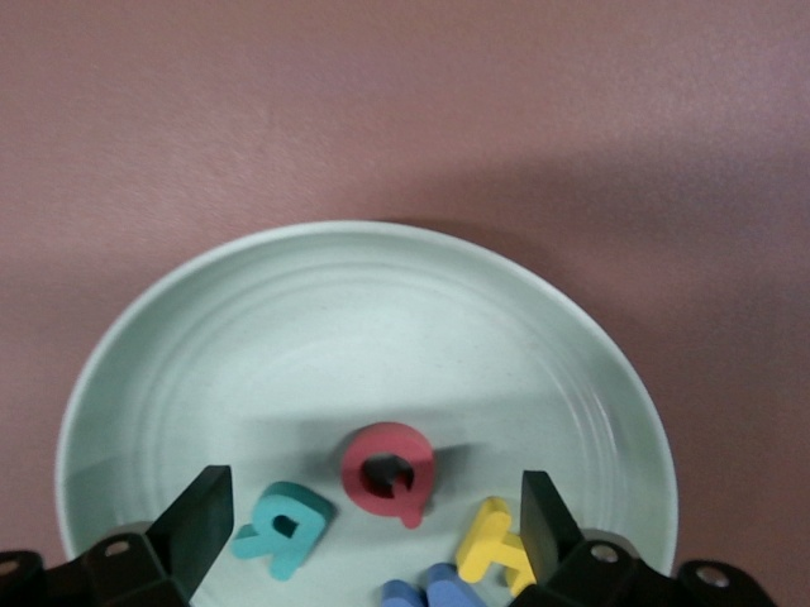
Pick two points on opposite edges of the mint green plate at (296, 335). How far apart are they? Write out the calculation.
Real span ≈ 17.8 cm
Opposite edges: (66, 414), (656, 414)
Apparent span = 656 − 66 = 590 px
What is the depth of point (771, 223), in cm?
15.6
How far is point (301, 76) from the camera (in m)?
0.154
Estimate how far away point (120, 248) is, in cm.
16.9
